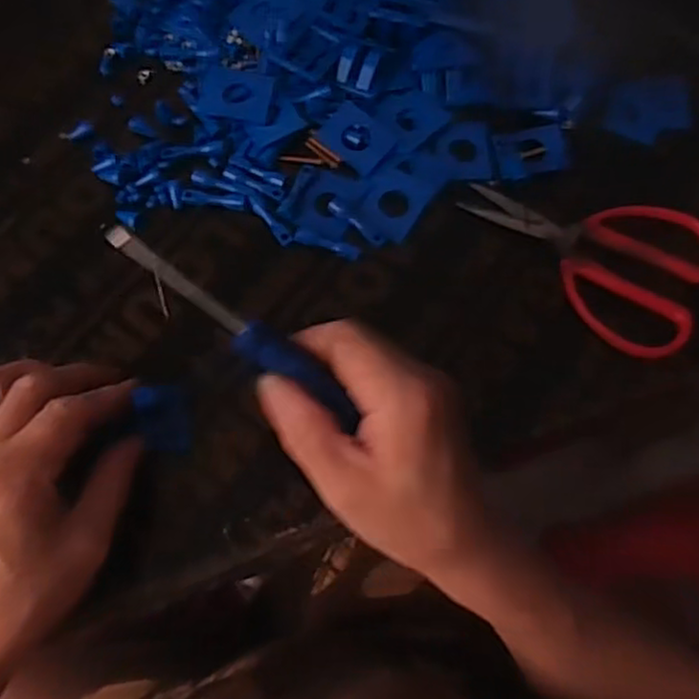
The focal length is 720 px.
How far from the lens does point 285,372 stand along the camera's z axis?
11.92 inches

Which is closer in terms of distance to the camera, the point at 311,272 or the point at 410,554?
the point at 410,554

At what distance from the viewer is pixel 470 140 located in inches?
17.22

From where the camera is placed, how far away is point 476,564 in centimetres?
29.9

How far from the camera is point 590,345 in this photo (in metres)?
0.389

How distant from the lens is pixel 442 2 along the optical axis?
0.441 meters

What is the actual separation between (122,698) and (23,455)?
0.325 meters

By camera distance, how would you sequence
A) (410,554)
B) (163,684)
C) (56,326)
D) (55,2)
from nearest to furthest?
1. (410,554)
2. (56,326)
3. (55,2)
4. (163,684)

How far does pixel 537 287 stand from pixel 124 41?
0.301 m

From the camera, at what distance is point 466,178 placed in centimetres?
42.7

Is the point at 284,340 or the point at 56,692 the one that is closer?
the point at 284,340

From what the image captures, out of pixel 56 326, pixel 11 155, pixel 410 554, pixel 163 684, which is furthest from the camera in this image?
pixel 163 684

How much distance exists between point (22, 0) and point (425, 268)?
325mm

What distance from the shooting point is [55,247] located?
1.319ft

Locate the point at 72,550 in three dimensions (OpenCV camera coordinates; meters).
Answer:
(-0.115, 0.083, 0.296)

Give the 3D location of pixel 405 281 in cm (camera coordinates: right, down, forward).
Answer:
(3.2, -3.9, 40.3)

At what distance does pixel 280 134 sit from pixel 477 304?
0.510 ft

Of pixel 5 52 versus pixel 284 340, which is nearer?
pixel 284 340

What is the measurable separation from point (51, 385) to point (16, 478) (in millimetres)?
53

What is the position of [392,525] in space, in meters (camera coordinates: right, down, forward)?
(0.017, 0.072, 0.292)

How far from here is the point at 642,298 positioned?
0.395m

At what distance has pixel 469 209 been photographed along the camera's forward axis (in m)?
0.420

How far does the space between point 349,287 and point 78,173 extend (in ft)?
0.578
